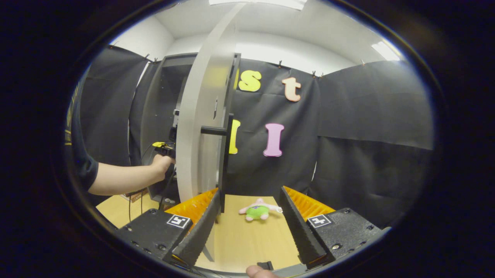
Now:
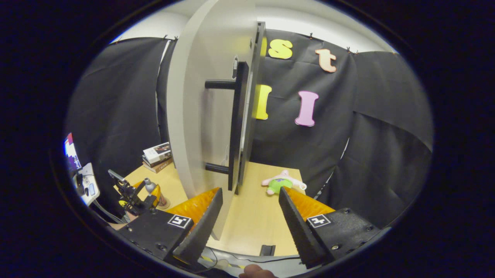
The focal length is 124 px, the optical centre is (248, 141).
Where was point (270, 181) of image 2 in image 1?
[247, 209]
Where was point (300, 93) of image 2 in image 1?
[267, 126]
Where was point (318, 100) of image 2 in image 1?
[284, 130]
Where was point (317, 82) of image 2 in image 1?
[283, 113]
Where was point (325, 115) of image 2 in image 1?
[291, 144]
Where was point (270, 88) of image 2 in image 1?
[239, 123]
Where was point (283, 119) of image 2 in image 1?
[252, 152]
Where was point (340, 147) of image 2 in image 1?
[310, 170]
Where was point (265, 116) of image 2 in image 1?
[235, 151]
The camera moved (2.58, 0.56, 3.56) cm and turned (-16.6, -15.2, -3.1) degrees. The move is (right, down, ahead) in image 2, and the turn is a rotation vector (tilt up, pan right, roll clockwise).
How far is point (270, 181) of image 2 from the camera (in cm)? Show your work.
In image 1: (247, 209)
Lens distortion: too large to triangulate
Depth: about 64.1 cm
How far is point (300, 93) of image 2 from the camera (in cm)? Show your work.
In image 1: (267, 126)
Lens distortion: too large to triangulate
Depth: about 76.3 cm
